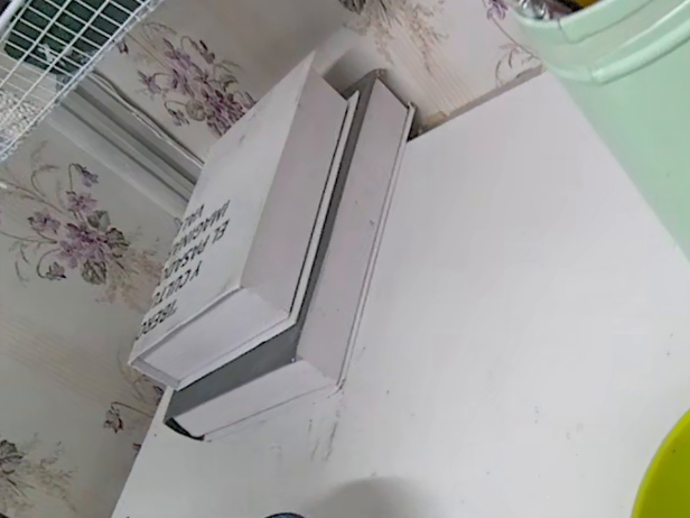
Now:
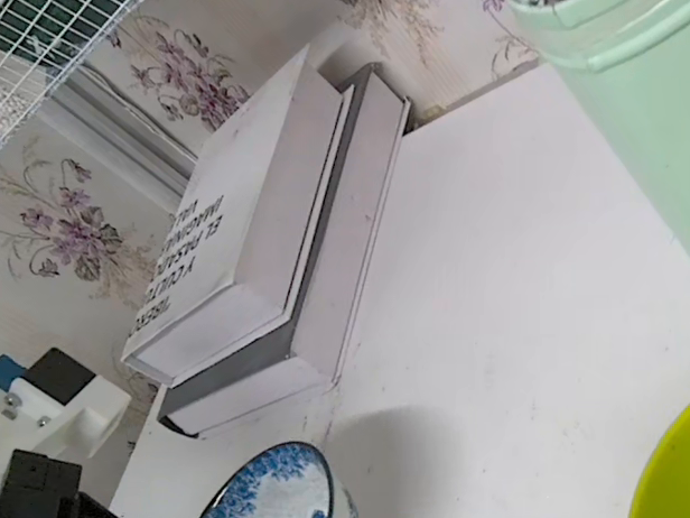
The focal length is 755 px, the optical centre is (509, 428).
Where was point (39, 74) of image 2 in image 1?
[50, 81]
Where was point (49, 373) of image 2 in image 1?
moved
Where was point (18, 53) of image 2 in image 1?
[29, 60]
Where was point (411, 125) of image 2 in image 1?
[415, 131]
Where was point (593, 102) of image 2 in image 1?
[596, 113]
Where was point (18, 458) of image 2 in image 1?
moved
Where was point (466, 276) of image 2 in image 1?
[470, 281]
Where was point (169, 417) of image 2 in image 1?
[175, 419]
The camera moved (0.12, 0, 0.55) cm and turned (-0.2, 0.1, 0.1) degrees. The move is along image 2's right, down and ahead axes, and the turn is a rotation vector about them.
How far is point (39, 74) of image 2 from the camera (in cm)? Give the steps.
In image 1: (50, 81)
Lens distortion: small, but non-square pixels can throw off triangulation
Estimated depth ≈ 45.2 cm
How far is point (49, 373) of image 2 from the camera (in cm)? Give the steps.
In image 1: it moved, so can't triangulate
Estimated depth ≈ 38.1 cm
